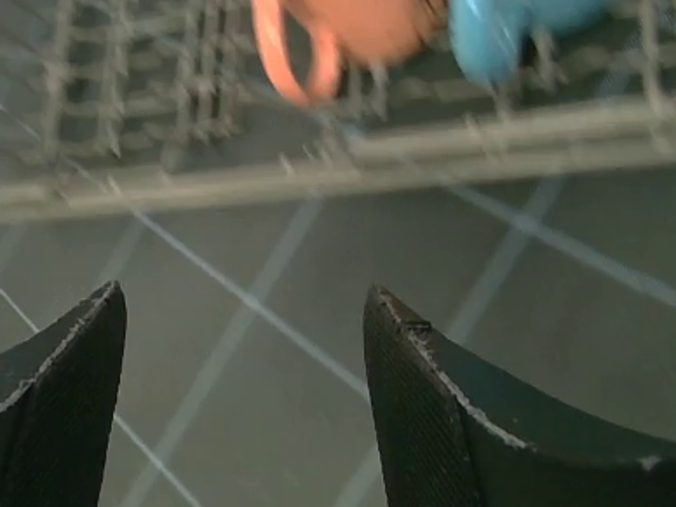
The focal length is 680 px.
Report the point-to-point distance between pixel (98, 380) and pixel (596, 380).
[1] 24 cm
[2] 45 cm
1
Report the point-to-point distance between pixel (406, 499) and pixel (607, 253).
[1] 49 cm
[2] 22 cm
2
Report the point-to-point distance between pixel (363, 152) and pixel (53, 7).
[1] 61 cm
[2] 23 cm
[3] 37 cm
[4] 14 cm
3
Find the depth of pixel (432, 258).
[1] 91 cm
[2] 56 cm
[3] 34 cm
3
Could you estimate how far pixel (607, 253) is from the camera?
[1] 14 cm
[2] 31 cm
[3] 7 cm
[4] 66 cm
2
